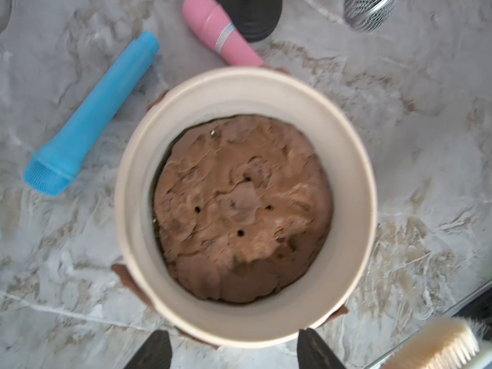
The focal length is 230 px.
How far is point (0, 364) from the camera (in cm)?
29.6
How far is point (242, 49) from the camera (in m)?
0.311
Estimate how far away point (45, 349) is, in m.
0.304
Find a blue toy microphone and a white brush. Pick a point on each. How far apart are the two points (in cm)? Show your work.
Blue toy microphone: at (55, 164), depth ≈ 26.7 cm
White brush: at (439, 360), depth ≈ 17.9 cm
Gap in the image plane ≈ 39.8 cm
Depth gap = 26.7 - 17.9 = 8.8 cm
Distance = √(gap in the image plane² + depth gap²) = √(39.8² + 8.8²) = 40.8 cm
